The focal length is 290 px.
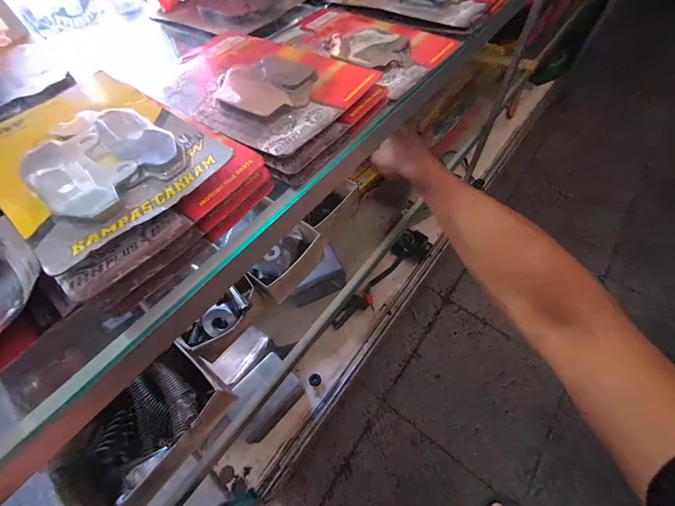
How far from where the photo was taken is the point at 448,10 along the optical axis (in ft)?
0.970

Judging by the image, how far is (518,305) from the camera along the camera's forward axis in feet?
0.965

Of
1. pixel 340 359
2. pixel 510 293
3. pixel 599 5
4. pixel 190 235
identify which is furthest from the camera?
pixel 599 5

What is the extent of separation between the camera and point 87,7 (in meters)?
0.314

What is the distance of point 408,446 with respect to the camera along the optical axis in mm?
601

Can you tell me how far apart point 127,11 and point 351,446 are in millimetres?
784

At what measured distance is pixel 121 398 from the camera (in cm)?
31.5

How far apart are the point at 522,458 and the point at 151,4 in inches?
37.20

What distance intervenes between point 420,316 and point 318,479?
411 millimetres

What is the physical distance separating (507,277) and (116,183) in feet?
1.062

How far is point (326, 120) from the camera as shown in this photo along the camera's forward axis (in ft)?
0.643

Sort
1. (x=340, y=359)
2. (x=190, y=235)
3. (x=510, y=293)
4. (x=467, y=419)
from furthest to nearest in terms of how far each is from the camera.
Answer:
(x=467, y=419), (x=340, y=359), (x=510, y=293), (x=190, y=235)

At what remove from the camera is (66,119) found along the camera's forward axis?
18.4 cm

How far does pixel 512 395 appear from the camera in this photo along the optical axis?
63.2 cm

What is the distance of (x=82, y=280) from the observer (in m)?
0.133

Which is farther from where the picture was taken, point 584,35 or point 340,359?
point 584,35

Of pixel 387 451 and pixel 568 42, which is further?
pixel 568 42

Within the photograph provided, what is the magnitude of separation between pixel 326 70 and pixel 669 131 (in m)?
0.785

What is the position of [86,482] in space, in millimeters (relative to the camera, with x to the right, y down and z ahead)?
(-226, 206, 262)

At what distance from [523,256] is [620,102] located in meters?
0.788

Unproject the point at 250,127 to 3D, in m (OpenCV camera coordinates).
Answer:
(-0.059, -0.085, 0.198)

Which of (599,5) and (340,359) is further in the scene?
(599,5)

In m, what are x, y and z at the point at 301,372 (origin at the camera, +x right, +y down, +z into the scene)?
(-0.067, 0.225, 0.549)
